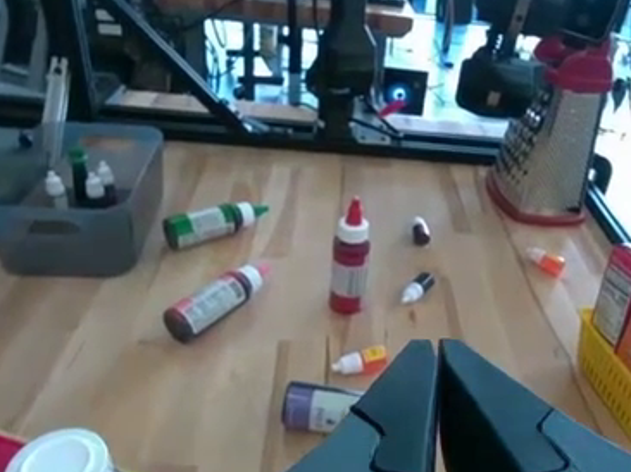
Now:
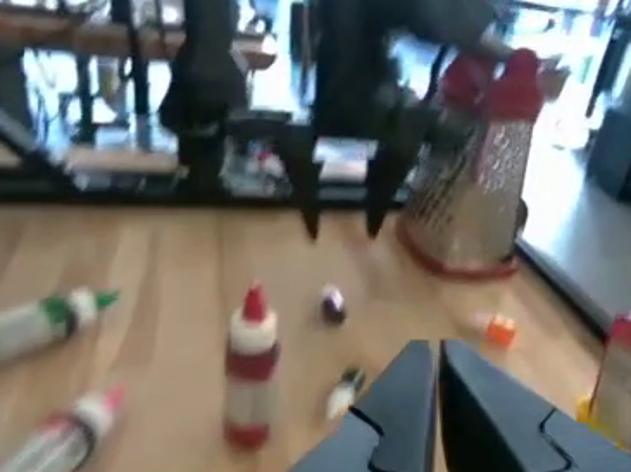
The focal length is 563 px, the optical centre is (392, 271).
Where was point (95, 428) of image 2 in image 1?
[251, 284]
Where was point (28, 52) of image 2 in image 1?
[208, 17]
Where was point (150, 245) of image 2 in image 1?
[292, 176]
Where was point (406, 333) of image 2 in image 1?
[475, 259]
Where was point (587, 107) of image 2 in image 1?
out of view
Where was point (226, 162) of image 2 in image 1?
[354, 118]
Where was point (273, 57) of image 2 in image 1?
[410, 23]
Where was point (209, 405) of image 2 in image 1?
[320, 288]
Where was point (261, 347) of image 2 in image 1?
[356, 240]
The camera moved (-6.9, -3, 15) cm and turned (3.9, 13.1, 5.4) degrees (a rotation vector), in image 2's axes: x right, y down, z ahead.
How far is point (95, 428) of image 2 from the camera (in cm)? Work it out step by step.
In image 1: (251, 284)
Lens distortion: small
With the camera's turn undone = (251, 284) rotated by (-3.9, -13.1, -5.4) degrees = (106, 346)
Parallax in y = 346 - 428 = -82 px
Pixels from centre = 346 - 271 = 75 px
Depth = (focal length * move down - pixels from centre * move ahead) / parallax = (563 * (-3) - 75 * 15) / (-82) = (-1689 - 1125) / (-82) = -2814 / (-82) = 34.3 cm
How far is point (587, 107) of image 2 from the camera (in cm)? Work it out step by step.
In image 1: out of view, so can't triangulate
Depth by eye: about 438.6 cm
